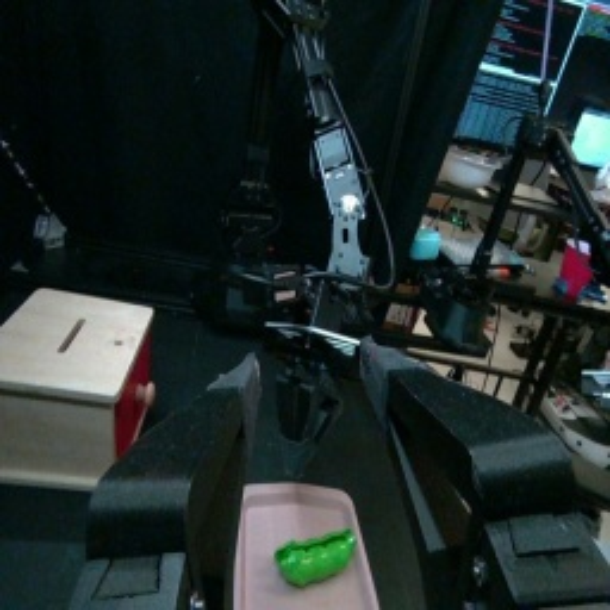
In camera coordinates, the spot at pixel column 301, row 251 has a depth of 94.0 centimeters.
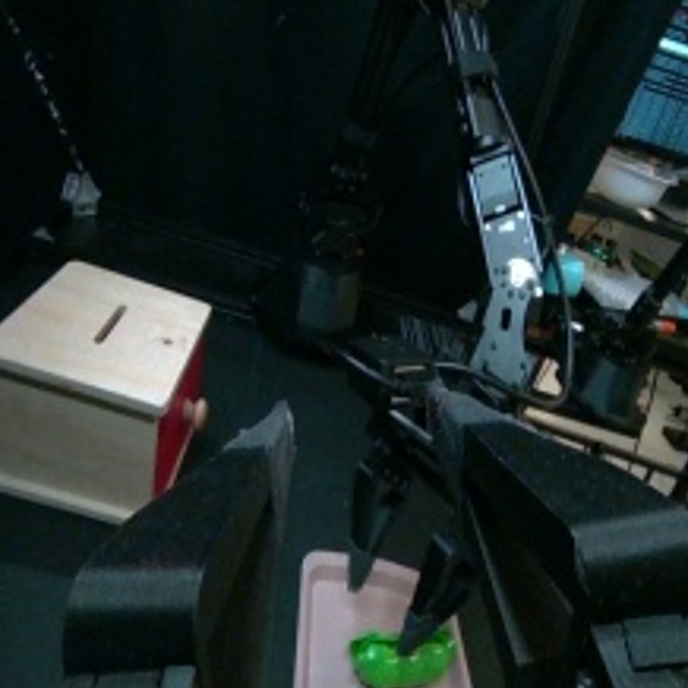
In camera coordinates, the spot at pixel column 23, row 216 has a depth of 69.8 centimeters.
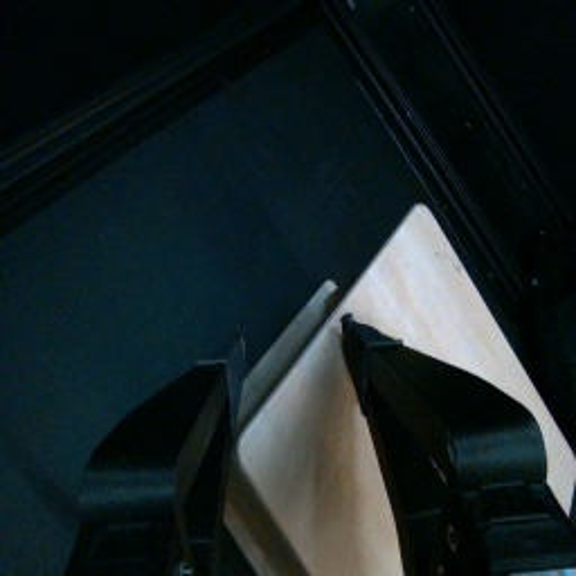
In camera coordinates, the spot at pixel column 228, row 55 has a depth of 30.9 centimeters.
